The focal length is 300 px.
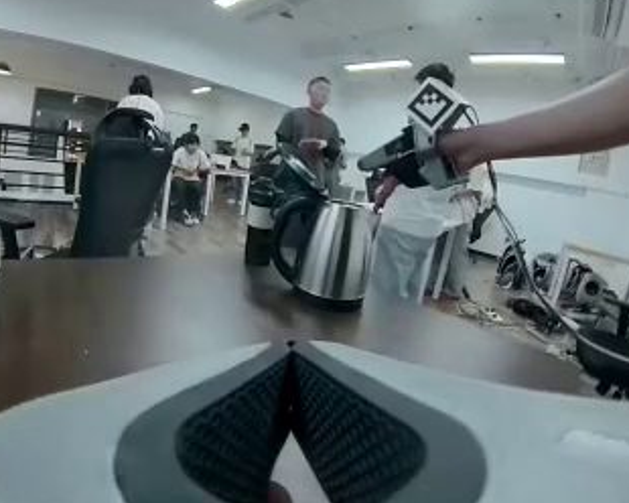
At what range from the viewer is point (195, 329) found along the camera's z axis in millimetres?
443

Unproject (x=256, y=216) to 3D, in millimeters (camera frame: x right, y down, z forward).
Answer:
(-141, -85, 732)

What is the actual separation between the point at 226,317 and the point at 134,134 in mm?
793

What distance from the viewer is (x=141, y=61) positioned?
3346 millimetres

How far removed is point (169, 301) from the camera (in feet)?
1.638

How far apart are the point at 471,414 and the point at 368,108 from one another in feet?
19.793

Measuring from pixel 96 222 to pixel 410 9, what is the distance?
447.7 centimetres

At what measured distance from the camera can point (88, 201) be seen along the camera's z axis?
2.511 ft

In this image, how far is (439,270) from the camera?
2.904 meters

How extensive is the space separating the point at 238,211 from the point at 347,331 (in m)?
4.882

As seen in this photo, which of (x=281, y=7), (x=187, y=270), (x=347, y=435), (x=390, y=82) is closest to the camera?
(x=347, y=435)

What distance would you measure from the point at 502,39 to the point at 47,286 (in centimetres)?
532.8

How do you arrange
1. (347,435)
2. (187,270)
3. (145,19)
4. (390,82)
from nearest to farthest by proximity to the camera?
(347,435) < (187,270) < (145,19) < (390,82)

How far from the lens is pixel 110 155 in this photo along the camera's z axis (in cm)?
75.9

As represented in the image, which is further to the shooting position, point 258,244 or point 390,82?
point 390,82

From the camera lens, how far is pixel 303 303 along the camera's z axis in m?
0.604

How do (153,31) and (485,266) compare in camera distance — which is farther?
(485,266)

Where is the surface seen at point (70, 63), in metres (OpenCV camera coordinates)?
(-3.617, -2.630, 3.161)

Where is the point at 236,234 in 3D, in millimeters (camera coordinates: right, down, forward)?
(-1024, -213, 3940)

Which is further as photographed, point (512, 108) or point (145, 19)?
point (512, 108)

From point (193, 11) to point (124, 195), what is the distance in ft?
14.408

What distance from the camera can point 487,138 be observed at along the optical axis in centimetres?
38.6

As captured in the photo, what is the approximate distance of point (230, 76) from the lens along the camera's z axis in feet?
14.454
